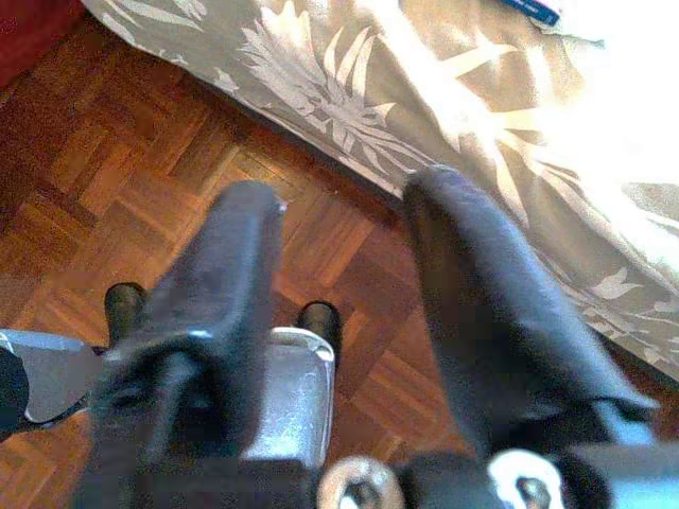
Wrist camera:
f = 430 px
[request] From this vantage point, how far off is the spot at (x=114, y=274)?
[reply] Roughly 70.7 cm from the viewpoint.
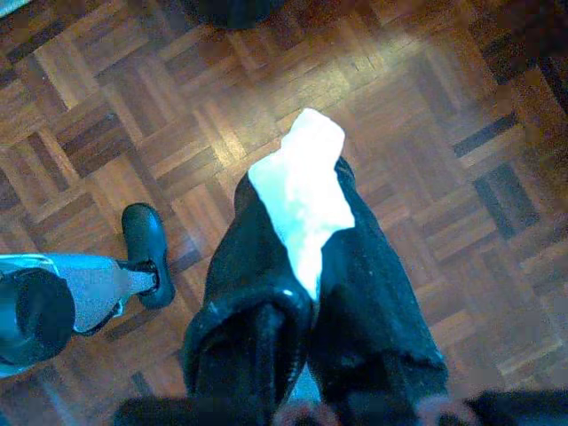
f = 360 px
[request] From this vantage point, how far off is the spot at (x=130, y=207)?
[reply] Roughly 67.6 cm from the viewpoint.
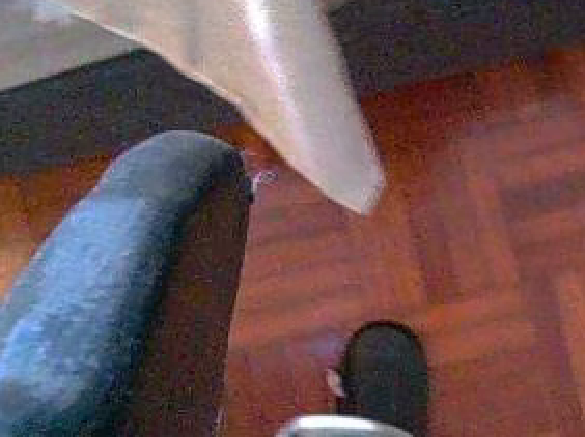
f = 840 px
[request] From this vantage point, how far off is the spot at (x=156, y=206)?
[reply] Roughly 7.6 cm from the viewpoint.
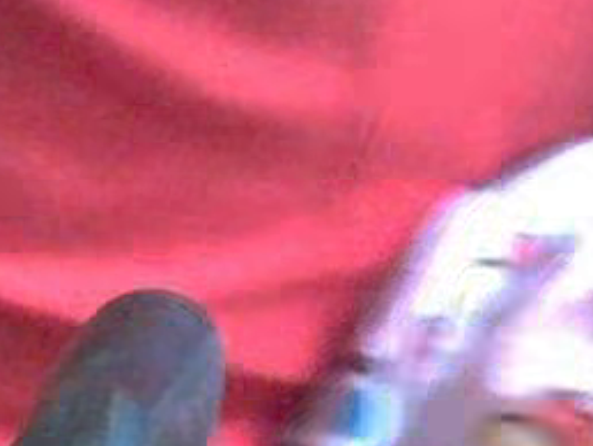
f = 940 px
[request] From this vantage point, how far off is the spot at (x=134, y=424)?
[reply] Roughly 7.1 cm from the viewpoint.
